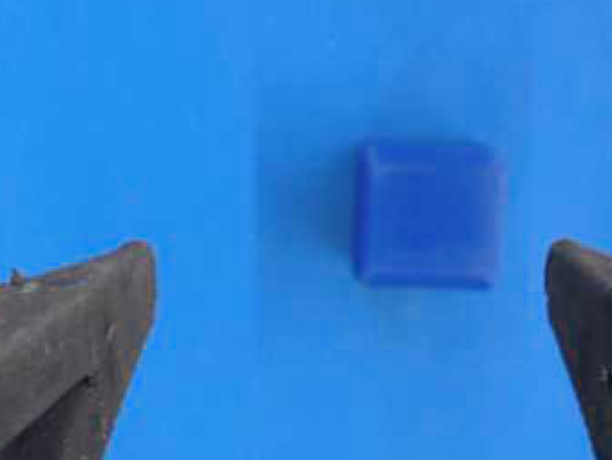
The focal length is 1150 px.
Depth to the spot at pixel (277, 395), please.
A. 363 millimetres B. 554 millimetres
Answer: A
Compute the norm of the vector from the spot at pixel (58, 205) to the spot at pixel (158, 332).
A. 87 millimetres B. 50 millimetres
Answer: B
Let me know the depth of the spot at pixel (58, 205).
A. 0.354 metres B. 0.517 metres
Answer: A
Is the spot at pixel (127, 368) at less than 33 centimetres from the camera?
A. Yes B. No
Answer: A
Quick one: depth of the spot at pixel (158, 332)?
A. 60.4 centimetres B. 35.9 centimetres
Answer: B
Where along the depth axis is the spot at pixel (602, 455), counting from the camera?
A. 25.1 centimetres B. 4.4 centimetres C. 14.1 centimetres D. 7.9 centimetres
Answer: C
